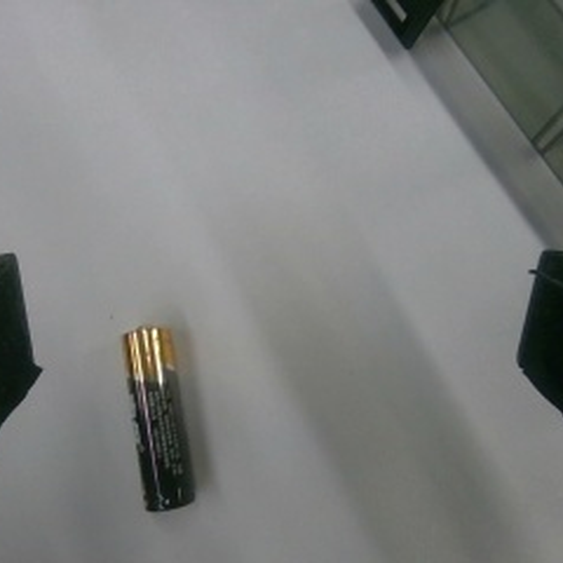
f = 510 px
How long is the glossy black-and-gold metal battery from one end to the other? Answer in inches. about 2 inches
